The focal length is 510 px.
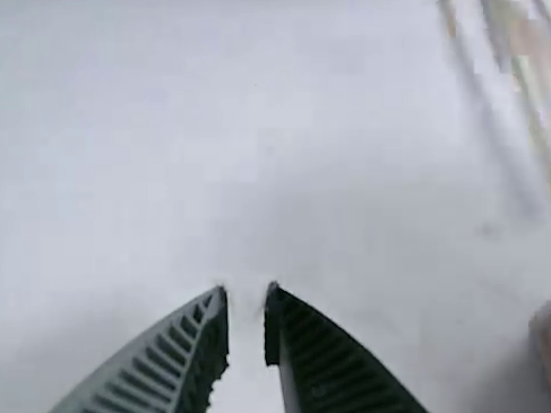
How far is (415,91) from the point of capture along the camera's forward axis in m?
0.28

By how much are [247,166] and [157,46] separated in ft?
0.33

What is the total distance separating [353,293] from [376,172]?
0.07 m

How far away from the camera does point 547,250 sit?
22.4 cm

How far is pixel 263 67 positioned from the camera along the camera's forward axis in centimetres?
28.5

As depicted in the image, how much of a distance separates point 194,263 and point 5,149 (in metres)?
0.12

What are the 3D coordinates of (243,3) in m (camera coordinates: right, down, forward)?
(-0.020, -0.125, 0.315)

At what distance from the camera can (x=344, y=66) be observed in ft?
0.94

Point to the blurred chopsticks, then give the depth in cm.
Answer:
(528, 54), 29.2 cm

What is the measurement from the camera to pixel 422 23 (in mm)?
306

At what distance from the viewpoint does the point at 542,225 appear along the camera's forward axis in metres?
0.23

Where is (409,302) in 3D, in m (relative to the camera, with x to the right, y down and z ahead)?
(0.054, 0.039, 0.210)

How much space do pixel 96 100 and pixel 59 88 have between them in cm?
2.4

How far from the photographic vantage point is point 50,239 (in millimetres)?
225

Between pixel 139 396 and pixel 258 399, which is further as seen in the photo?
pixel 258 399

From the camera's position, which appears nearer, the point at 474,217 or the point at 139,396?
the point at 139,396

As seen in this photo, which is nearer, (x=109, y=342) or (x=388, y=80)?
(x=109, y=342)

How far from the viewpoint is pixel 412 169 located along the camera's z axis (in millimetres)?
248
